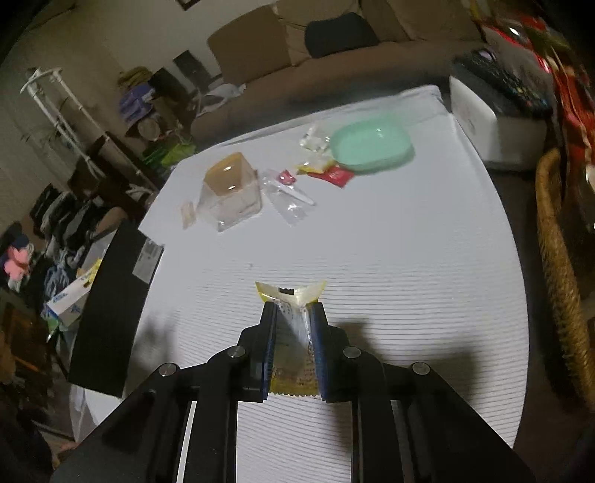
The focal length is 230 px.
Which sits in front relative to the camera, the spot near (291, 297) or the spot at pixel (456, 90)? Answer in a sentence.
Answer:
Looking at the spot near (291, 297) and the spot at pixel (456, 90), what sits nearer the lens is the spot near (291, 297).
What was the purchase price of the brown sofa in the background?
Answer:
The price of the sofa cannot be determined from the photo.
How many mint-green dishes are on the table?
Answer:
There is one mint-green dish on the table.
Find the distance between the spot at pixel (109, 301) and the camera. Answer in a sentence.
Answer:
The depth of the spot at pixel (109, 301) is 30.4 cm.
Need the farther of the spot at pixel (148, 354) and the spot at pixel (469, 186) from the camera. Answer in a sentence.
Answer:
Of the pair the spot at pixel (148, 354) and the spot at pixel (469, 186), the one farther out is the spot at pixel (148, 354).
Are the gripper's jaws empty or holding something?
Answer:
Holding something.
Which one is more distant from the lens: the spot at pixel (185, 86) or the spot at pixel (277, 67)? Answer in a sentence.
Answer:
Of the spot at pixel (185, 86) and the spot at pixel (277, 67), the camera is farther from the spot at pixel (185, 86).
